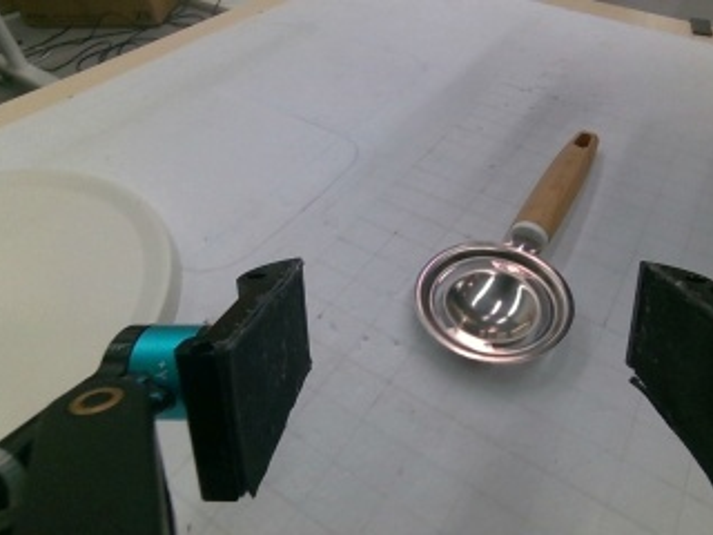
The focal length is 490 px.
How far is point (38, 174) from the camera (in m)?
0.27
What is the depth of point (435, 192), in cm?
29.3
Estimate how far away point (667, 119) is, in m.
0.36
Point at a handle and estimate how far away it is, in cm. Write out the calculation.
Location: (544, 210)
Endpoints: (539, 179), (571, 199)
Span in the image = sqrt((571 - 539)**2 + (199 - 179)**2) = 38 px
Actual span ~ 2.1 cm
Depth = focal length * actual span / span in the image = 490 * 2.1 / 38 = 27.1 cm
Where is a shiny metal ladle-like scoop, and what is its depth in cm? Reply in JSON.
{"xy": [491, 295], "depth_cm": 22.8}
